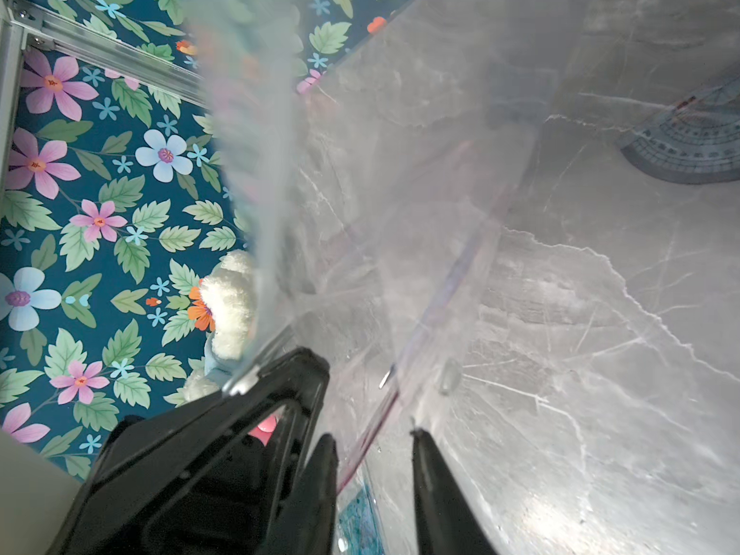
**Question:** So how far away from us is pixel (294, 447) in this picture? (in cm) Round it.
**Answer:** Roughly 11cm.

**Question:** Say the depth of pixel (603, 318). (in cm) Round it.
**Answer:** About 21cm.

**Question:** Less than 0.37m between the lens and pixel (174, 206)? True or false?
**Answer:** false

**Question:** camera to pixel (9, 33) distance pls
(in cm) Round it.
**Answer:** Close to 43cm.

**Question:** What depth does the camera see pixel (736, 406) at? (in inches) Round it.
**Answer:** 7in, roughly.

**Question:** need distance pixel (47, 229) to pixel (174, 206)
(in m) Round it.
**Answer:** ~0.18m

